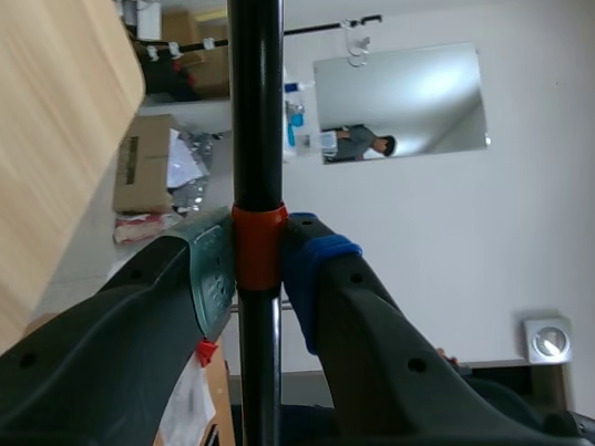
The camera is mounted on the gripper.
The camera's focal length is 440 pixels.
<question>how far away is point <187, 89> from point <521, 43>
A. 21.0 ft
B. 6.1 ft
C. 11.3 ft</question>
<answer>B</answer>
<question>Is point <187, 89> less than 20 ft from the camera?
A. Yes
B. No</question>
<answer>A</answer>
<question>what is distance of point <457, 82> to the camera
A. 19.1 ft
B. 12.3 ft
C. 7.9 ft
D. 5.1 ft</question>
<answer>C</answer>
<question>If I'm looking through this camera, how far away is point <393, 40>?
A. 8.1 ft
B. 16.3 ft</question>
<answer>A</answer>
